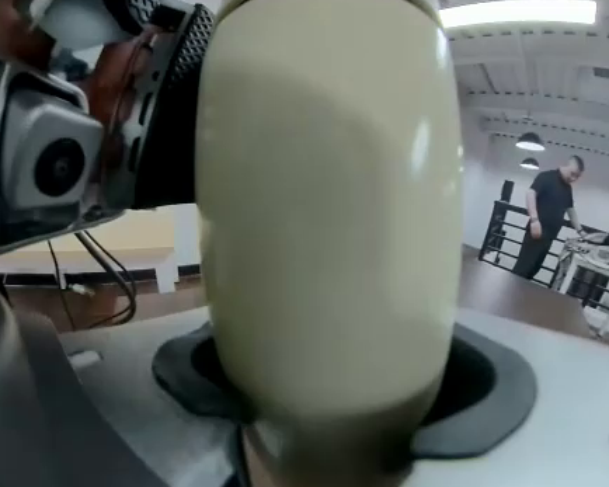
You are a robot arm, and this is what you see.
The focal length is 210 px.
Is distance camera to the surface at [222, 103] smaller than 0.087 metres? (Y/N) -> Y.
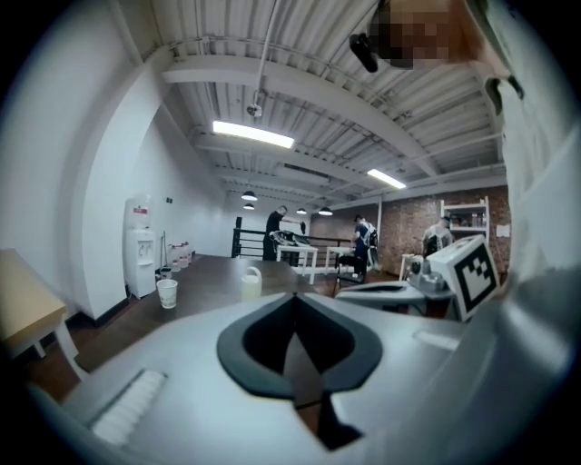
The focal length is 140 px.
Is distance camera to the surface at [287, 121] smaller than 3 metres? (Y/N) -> Y.
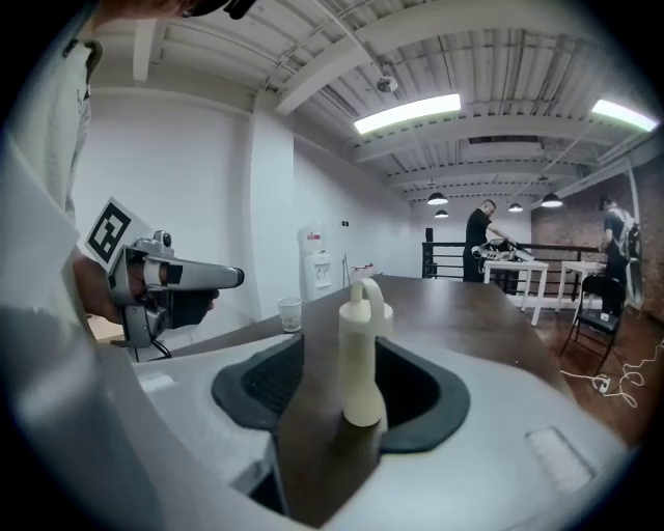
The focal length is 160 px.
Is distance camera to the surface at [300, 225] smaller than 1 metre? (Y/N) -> N.
